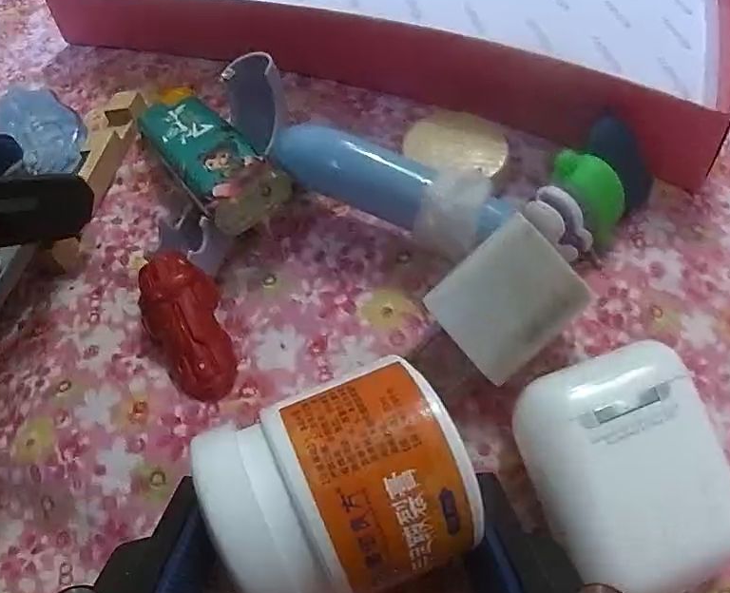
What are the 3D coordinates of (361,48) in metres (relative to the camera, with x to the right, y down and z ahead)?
(-0.001, -0.079, 0.176)

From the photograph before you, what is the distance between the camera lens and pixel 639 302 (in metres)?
0.14

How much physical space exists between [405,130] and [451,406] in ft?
0.30

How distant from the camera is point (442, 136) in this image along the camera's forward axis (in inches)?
6.47

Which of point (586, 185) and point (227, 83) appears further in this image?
point (227, 83)

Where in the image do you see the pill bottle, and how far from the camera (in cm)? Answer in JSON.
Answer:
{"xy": [342, 476], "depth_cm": 8.7}

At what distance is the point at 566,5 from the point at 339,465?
0.22 m

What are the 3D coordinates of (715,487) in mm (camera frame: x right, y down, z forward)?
(72, 37, 99)

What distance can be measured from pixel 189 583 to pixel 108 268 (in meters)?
0.10

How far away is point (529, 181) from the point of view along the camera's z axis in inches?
6.50

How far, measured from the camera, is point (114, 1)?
0.20m

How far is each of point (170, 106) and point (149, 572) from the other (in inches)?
6.06

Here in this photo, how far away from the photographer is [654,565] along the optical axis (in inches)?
3.66

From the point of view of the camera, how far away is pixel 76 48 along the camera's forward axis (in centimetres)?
24.2

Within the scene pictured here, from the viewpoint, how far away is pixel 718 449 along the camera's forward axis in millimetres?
103

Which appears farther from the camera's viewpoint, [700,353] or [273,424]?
[700,353]

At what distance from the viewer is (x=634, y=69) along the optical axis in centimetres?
19.1
